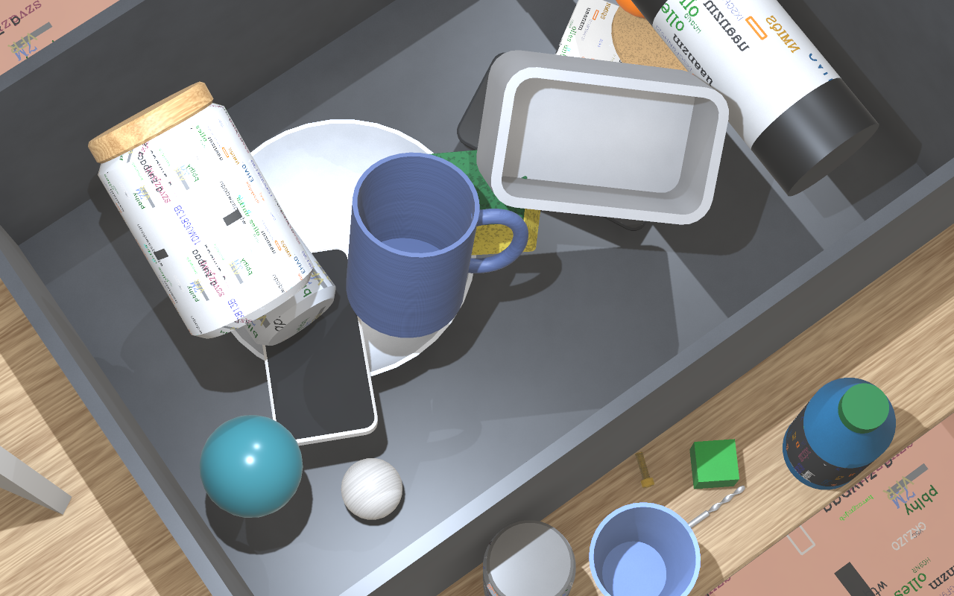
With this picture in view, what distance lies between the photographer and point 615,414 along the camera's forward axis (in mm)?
1014

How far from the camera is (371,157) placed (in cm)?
125.4

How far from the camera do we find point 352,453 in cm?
122.9

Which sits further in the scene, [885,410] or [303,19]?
[303,19]

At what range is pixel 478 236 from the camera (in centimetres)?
115.9

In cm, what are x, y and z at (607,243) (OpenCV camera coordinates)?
(9.6, -4.1, 127.2)

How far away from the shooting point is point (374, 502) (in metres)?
1.180

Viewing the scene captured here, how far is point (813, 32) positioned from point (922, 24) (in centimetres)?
16.1

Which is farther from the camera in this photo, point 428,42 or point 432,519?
point 428,42

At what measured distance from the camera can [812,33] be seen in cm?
131.0

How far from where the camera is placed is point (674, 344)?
1.250 meters

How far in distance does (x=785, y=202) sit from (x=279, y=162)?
375 millimetres

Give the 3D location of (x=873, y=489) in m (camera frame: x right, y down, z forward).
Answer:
(0.497, 0.241, 2.156)

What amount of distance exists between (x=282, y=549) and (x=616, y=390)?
264mm

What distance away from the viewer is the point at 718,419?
1237 millimetres

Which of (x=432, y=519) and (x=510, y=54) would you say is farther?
(x=432, y=519)

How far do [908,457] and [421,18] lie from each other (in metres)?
1.109
